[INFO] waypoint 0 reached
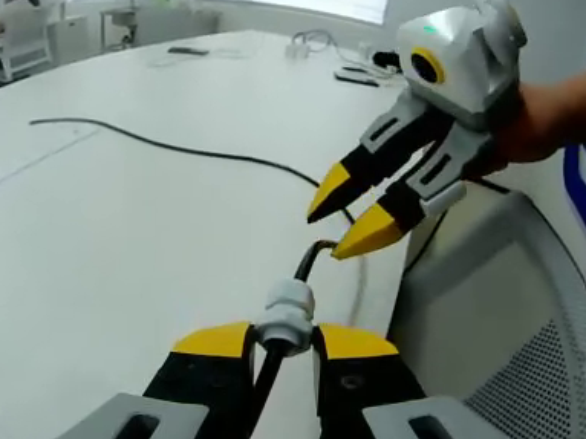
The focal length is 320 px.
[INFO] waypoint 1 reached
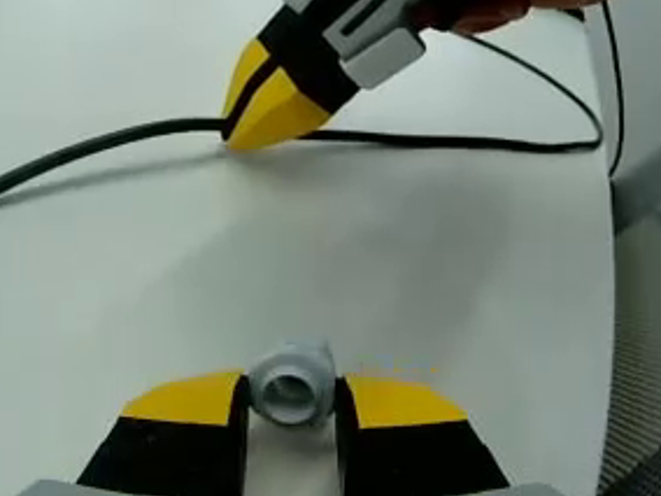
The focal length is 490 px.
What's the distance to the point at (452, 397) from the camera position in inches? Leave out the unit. 6.6
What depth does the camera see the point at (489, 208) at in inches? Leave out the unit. 10.7
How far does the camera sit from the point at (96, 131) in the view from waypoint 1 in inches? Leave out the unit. 8.3
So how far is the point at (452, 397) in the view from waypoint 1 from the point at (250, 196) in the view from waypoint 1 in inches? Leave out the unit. 4.7
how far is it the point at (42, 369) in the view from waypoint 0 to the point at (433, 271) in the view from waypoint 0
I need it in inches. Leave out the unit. 15.8
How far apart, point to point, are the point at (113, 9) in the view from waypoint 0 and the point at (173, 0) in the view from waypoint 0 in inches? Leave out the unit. 25.9
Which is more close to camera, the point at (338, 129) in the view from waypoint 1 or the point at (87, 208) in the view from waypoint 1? point at (87, 208) in the view from waypoint 1
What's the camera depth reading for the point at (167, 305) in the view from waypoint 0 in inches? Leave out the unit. 11.5
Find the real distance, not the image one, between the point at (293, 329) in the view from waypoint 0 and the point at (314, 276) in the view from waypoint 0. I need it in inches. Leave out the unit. 9.5
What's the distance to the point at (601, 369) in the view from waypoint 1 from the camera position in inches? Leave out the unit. 7.8
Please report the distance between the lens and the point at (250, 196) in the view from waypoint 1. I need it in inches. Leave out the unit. 8.4
